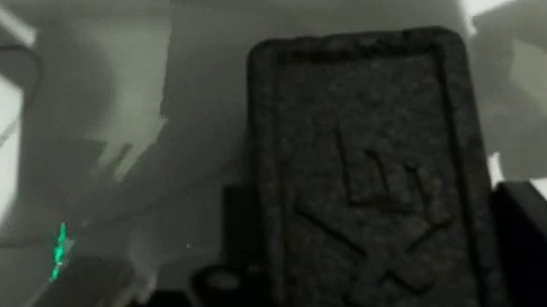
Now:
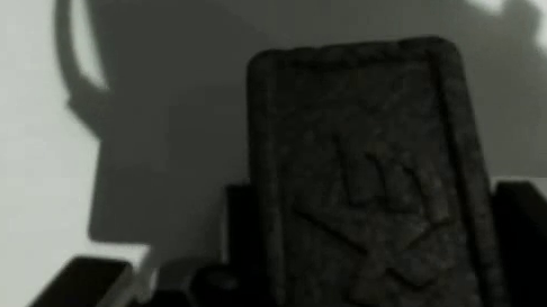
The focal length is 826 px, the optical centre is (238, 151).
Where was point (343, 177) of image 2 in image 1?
moved
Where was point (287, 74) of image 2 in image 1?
moved
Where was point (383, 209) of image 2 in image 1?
moved
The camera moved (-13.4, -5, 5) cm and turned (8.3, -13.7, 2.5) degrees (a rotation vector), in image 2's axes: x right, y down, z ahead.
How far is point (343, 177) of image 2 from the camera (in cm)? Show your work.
Same point in image 1: it moved, so can't triangulate
Estimated depth ≈ 16.0 cm
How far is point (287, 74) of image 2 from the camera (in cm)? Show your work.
Same point in image 1: it moved, so can't triangulate
Estimated depth ≈ 17.3 cm
